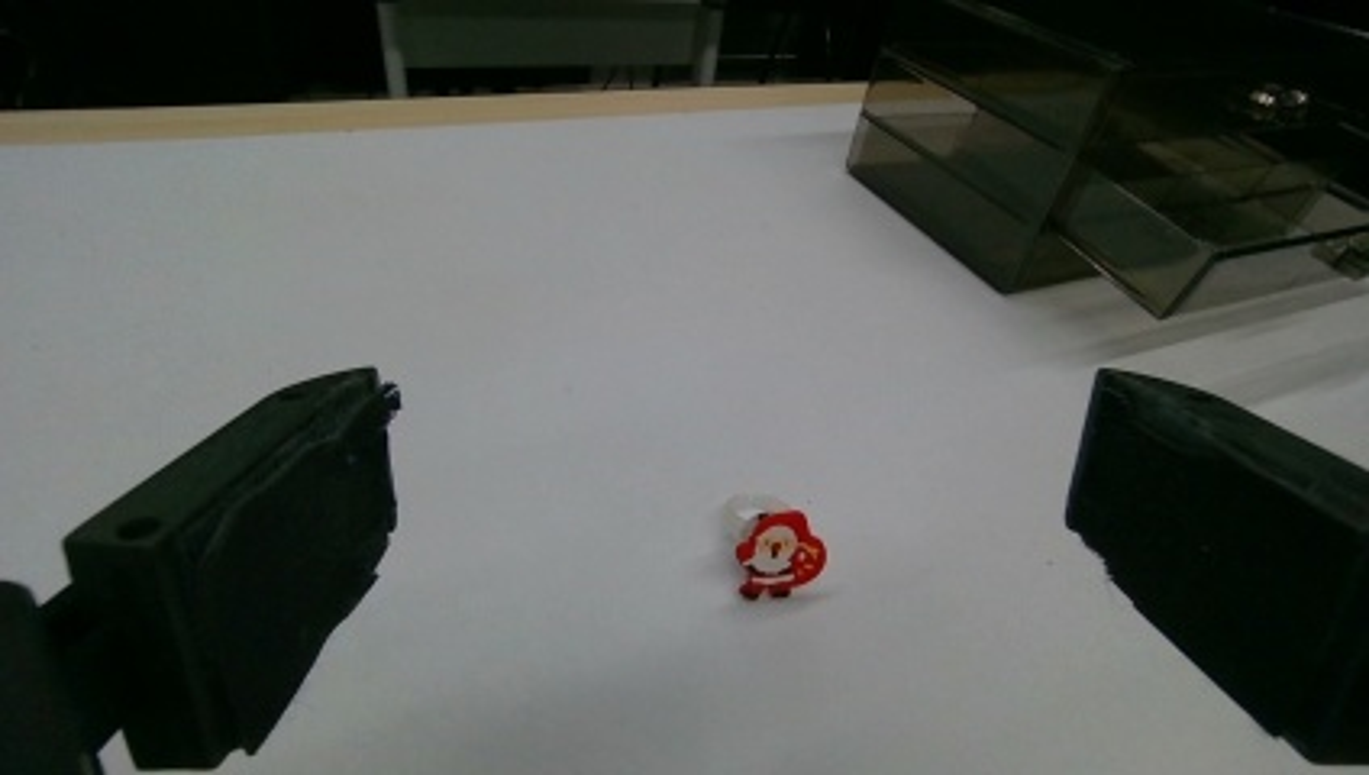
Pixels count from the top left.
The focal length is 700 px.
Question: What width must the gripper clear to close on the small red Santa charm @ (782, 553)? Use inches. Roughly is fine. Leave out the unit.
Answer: 1

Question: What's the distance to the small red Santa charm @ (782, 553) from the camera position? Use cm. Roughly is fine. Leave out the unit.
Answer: 19

